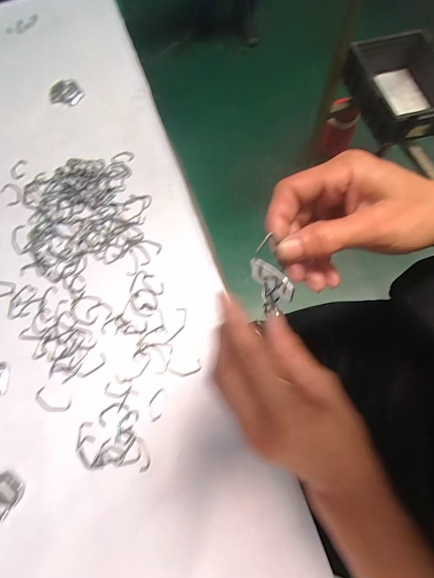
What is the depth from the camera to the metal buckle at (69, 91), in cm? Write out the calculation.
Opposite edges: (48, 93), (85, 93)
Physical size parallel to the image plane ≈ 5.7 cm
Size in the image = 85 - 48 = 37 px
Focal length ≈ 310 px
Distance from the camera = focal length · physical size / size in the image = 310 · 5.7 / 37 = 47.8 cm
